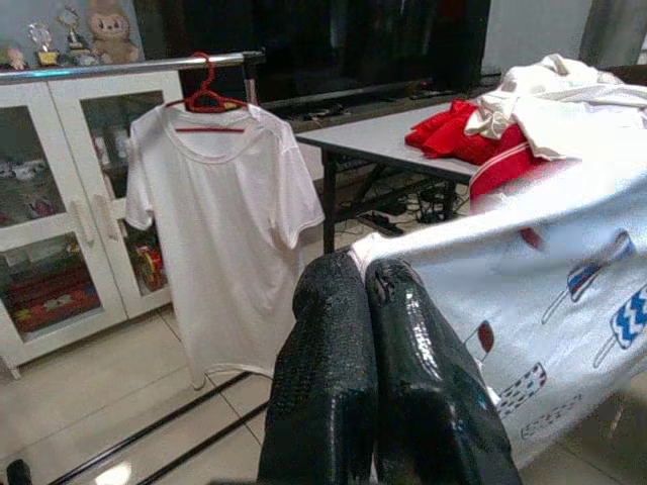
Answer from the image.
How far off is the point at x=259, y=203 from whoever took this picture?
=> 89.6 cm
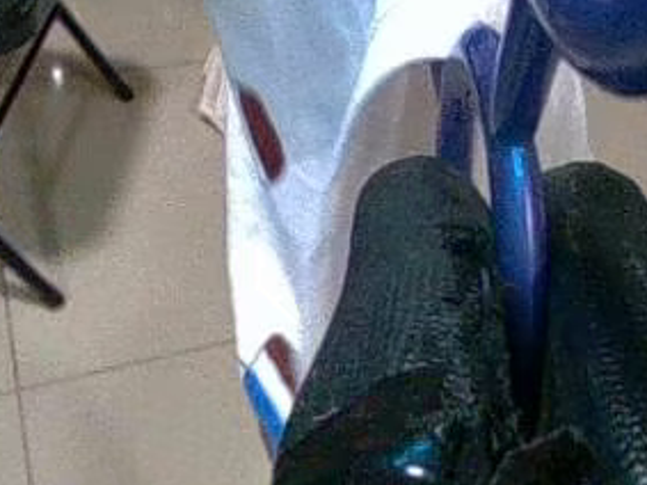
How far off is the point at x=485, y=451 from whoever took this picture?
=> 6.3 cm
